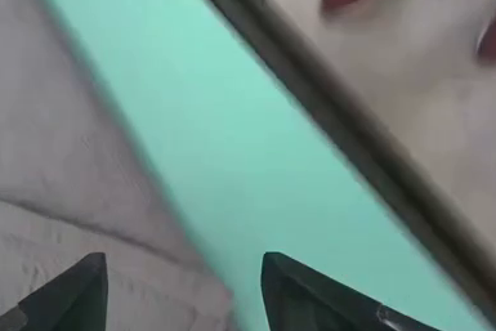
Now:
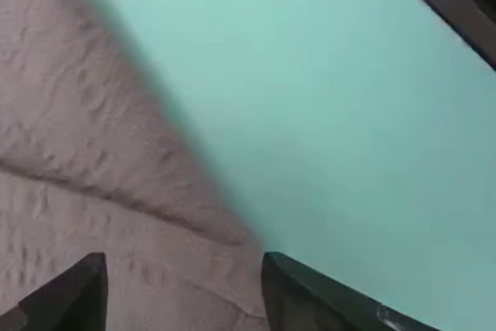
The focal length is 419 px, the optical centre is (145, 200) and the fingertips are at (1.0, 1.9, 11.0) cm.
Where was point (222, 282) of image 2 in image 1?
[186, 294]
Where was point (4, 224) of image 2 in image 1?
[22, 250]
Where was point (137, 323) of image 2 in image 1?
[122, 325]
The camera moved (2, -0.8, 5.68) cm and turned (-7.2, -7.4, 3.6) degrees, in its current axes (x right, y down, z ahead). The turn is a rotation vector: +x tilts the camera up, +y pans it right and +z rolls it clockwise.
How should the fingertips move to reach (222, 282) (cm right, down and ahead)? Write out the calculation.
Match in image 1: (186, 294)
Lens distortion: small
Corrected for the turn = (186, 294) rotated by (7.2, 7.4, -3.6) degrees = (245, 237)
Shift in y = 237 - 282 = -45 px
Pixels from centre = 237 - 200 = 37 px
Depth = (focal length · move down - pixels from centre · move ahead) / shift = (419 · (-0.8) - 37 · 5.68) / (-45) = (-335.2 - 210.16) / (-45) = -545.36 / (-45) = 12.1 cm
Right of the camera = (x - centre x) · depth / focal length = (222 - 145) · 12.1 / 419 = 2.2 cm
Down from the camera = (y - centre y) · depth / focal length = (282 - 200) · 12.1 / 419 = 2.4 cm
Offset = (right, down, depth) - fingertips = (2.2, 2.4, 12.1) - (1.0, 1.9, 11.0) = (1.2, 0.5, 1.1) cm
Would closing now pinch that exact spot? maybe
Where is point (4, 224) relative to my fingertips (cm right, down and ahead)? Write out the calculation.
Match in image 1: (22, 250)
Lens distortion: small
Corrected for the turn = (22, 250) rotated by (7.2, 7.4, -3.6) degrees = (81, 202)
Shift in x = 81 - 4 = 77 px
Pixels from centre = 81 - 145 = -64 px
Depth = (focal length · move right - pixels from centre · move ahead) / shift = (419 · 2 - (-64) · 5.68) / 77 = (838 - (-363.52)) / 77 = 1201.52 / 77 = 15.6 cm
Right of the camera = (x - centre x) · depth / focal length = (4 - 145) · 15.6 / 419 = -5.2 cm
Down from the camera = (y - centre y) · depth / focal length = (224 - 200) · 15.6 / 419 = 0.9 cm
Offset = (right, down, depth) - fingertips = (-5.2, 0.9, 15.6) - (1.0, 1.9, 11.0) = (-6.2, -1.0, 4.6) cm
Would closing now pinch that exact spot? no
